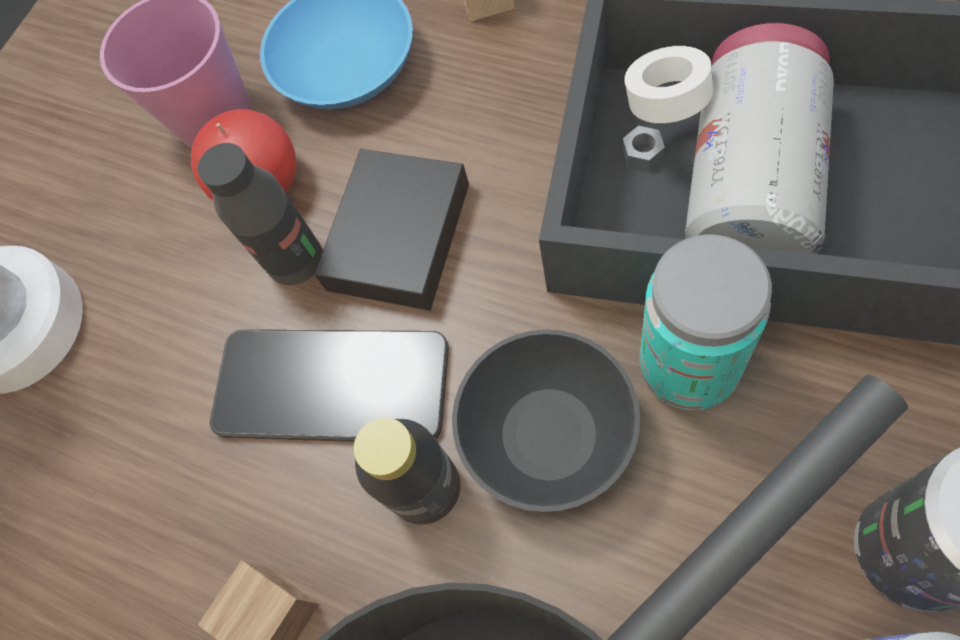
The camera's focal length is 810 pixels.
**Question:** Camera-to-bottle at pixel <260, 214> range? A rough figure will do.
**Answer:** roughly 0.50 m

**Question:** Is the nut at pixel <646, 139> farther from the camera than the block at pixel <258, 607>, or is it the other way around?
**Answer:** the nut

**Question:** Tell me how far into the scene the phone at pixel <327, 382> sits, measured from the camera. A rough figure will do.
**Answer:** roughly 0.54 m

